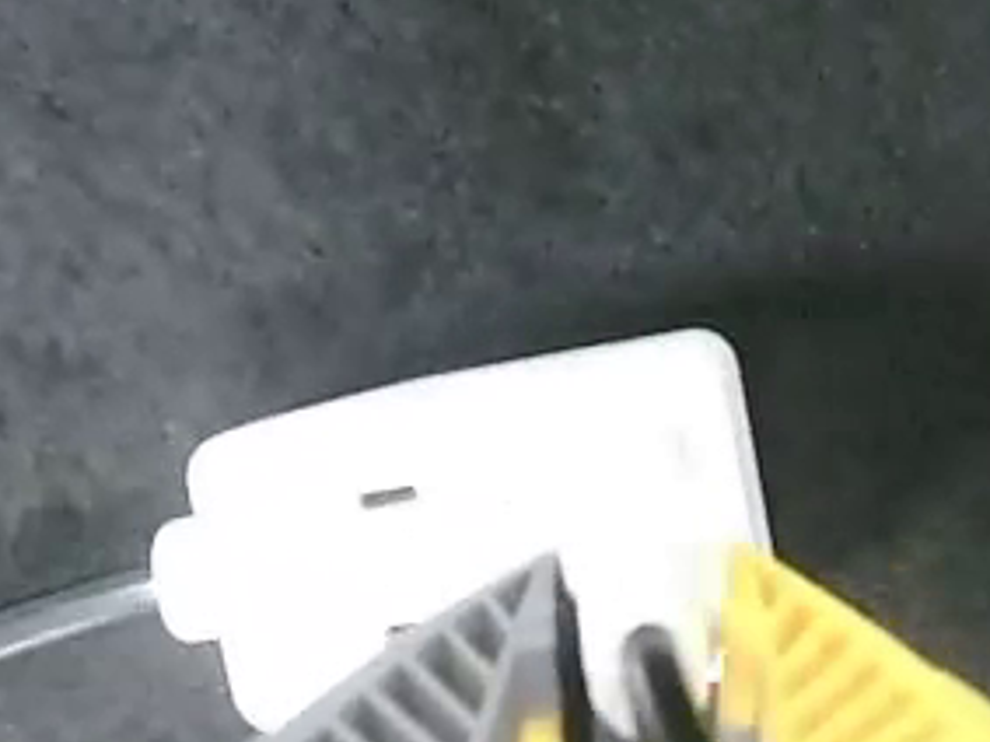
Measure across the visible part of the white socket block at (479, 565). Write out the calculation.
Real size ≈ 5.4 cm
Edges: (167, 625), (765, 511)
Apparent size = √((765 - 167)² + (625 - 511)²) = 609 px
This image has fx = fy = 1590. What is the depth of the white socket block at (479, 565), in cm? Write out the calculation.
Depth = focal length · real size / apparent size = 1590 · 5.4 / 609 = 14.1 cm
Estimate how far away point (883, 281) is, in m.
0.151
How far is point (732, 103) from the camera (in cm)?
14.9
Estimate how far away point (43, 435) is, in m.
0.163
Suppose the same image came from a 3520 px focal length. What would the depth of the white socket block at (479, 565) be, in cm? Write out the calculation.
Depth = focal length · real size / apparent size = 3520 · 5.4 / 609 = 31.2 cm
